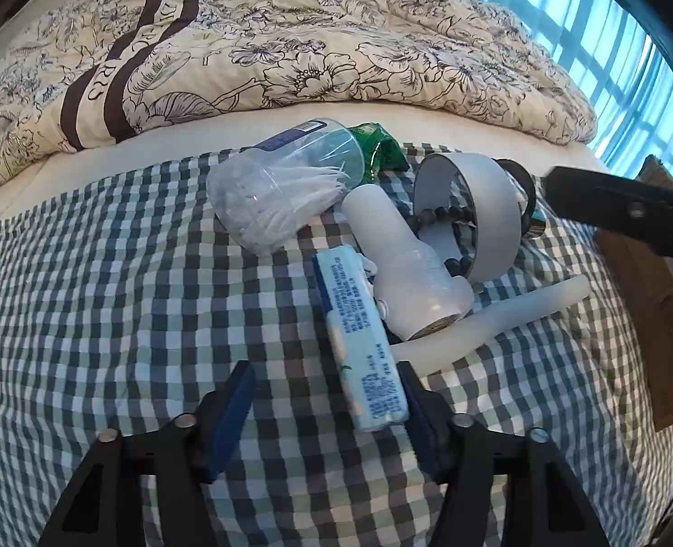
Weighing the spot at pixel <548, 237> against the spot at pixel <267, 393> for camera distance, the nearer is the spot at pixel <267, 393>.
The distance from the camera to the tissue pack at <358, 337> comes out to 0.100 m.
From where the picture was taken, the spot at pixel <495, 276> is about 0.137 m away.
